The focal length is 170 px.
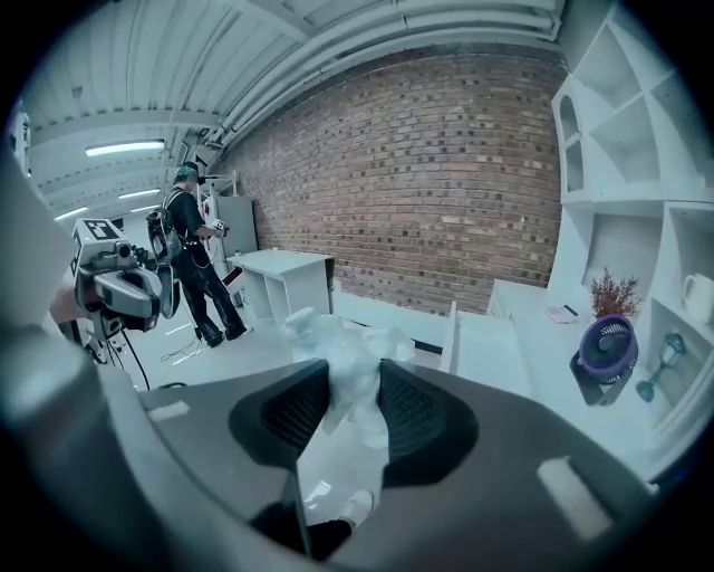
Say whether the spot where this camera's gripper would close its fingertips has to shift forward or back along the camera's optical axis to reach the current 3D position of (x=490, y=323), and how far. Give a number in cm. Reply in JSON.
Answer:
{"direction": "forward", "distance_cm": 49.8}

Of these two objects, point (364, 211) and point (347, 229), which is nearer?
point (364, 211)

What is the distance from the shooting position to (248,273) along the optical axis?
1662 millimetres

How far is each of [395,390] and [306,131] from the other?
2067mm

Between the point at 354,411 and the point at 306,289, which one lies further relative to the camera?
the point at 306,289

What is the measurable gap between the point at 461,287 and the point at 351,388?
128.5 centimetres

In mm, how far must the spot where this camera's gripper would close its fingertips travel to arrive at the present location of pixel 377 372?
22

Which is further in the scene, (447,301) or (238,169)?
(238,169)

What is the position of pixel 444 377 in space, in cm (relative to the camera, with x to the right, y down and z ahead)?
(4.5, 5.0, 7.4)

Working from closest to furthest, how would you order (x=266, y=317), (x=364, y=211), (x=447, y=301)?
(x=447, y=301)
(x=364, y=211)
(x=266, y=317)

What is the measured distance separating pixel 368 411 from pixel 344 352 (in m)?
0.047

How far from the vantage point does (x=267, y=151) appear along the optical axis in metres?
1.670

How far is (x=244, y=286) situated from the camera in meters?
1.709

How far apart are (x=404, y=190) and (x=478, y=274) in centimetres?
80.0

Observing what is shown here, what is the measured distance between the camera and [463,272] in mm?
1089

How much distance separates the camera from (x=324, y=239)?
1.652 metres

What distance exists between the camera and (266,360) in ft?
4.197

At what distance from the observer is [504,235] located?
0.869m

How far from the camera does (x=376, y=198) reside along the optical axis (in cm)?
124.6

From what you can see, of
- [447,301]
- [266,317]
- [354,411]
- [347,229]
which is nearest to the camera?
[354,411]

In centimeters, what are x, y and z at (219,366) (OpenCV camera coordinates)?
(-123.4, 76.7, 114.3)

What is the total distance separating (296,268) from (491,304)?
140.2 cm

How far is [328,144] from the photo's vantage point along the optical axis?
1271mm

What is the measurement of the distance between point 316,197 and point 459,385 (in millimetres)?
1769

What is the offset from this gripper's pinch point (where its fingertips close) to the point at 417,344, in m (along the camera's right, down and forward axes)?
(0.542, 0.522, 1.304)

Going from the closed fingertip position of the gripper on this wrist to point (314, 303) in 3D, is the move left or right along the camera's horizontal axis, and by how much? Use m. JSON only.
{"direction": "left", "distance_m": 0.407}

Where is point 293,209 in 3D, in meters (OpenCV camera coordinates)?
(-0.722, -0.800, 1.742)
